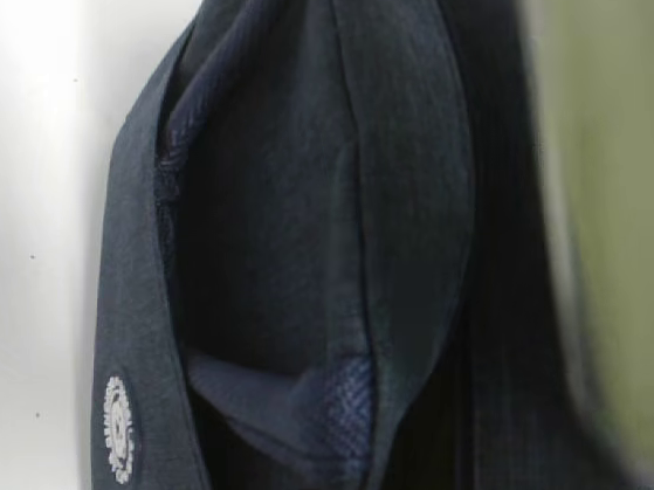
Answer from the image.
* **nearer of the surface at (x=22, y=481) and the surface at (x=82, y=64):** The surface at (x=22, y=481).
* **depth at the surface at (x=62, y=49):** 324 mm.
* **the surface at (x=75, y=326) depth:** 289 mm.
* **lens-to-surface at (x=111, y=20) distance:** 338 mm.
* **measured depth of the surface at (x=50, y=168):** 305 mm.
* **3D dist the surface at (x=82, y=64) to the surface at (x=22, y=481):** 218 mm.
